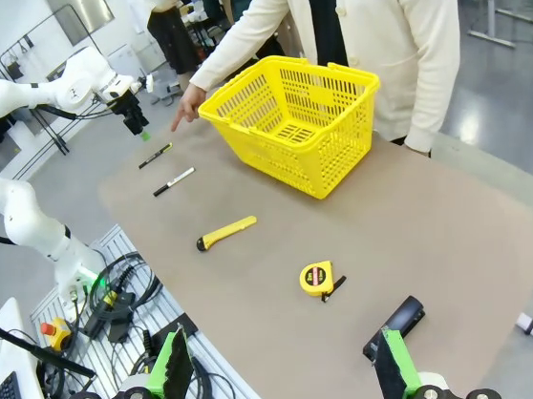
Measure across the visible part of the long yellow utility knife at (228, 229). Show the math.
Actual size ≈ 14.2 cm
Opposite edges: (197, 247), (253, 216)
Apparent size = √((253 − 197)² + (247 − 216)²) = 64 px
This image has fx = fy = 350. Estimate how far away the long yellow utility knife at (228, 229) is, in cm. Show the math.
Depth = focal length × actual size ÷ apparent size = 350 × 14.2 ÷ 64 = 77.7 cm
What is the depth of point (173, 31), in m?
1.987
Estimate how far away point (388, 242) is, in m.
0.628
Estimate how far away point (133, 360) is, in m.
0.806
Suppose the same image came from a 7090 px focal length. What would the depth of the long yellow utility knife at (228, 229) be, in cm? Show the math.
Depth = focal length × actual size ÷ apparent size = 7090 × 14.2 ÷ 64 = 1573.1 cm
